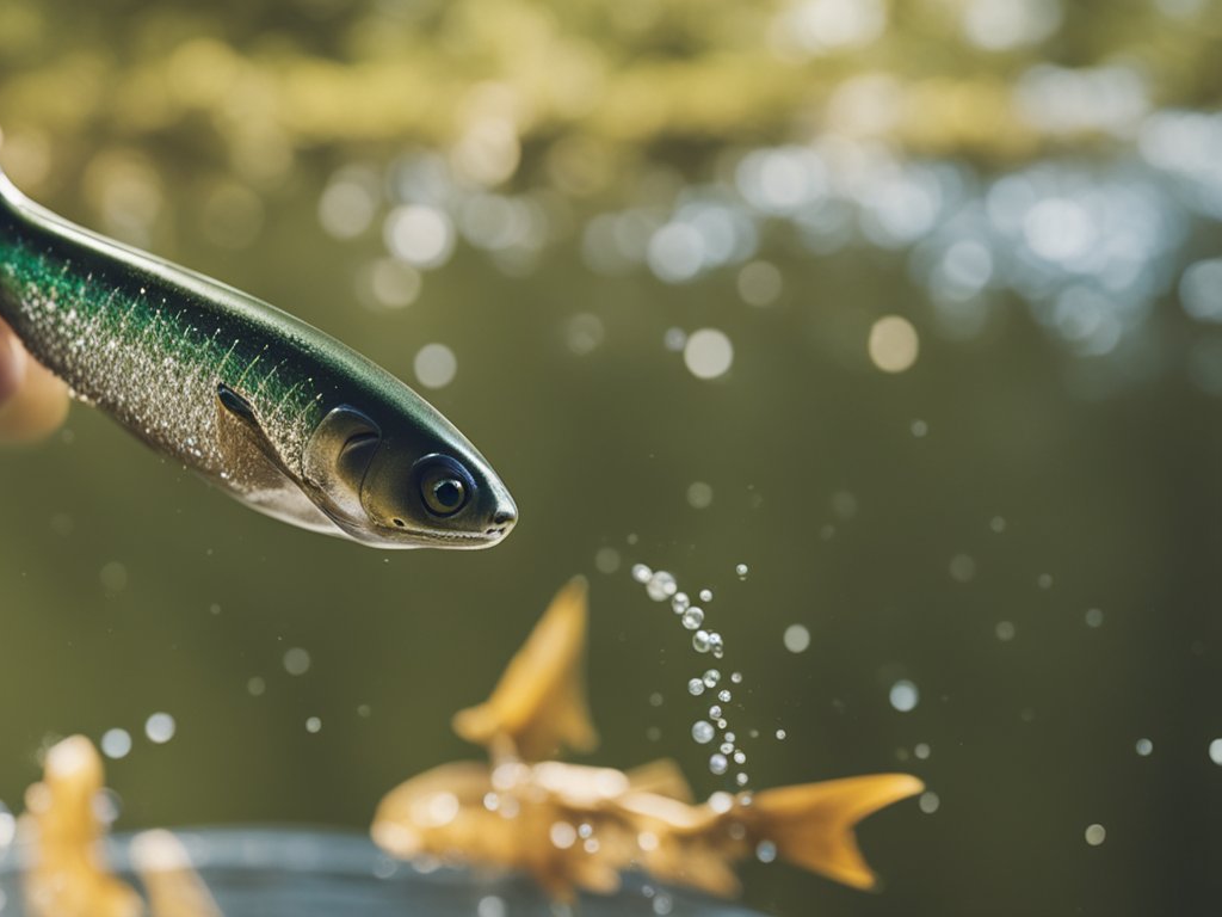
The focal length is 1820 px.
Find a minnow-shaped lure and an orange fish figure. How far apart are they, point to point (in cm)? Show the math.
Minnow-shaped lure: at (183, 349), depth ~ 21.1 cm
Orange fish figure: at (606, 800), depth ~ 27.7 cm
Difference across the image ~ 8.5 cm
Depth difference = 27.7 - 21.1 = 6.6 cm
Total distance = sqrt(difference across the image**2 + depth difference**2) = sqrt(8.5**2 + 6.6**2) = 10.8 cm
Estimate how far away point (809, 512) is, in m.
0.30
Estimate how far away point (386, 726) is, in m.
0.33
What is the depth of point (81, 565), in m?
0.33
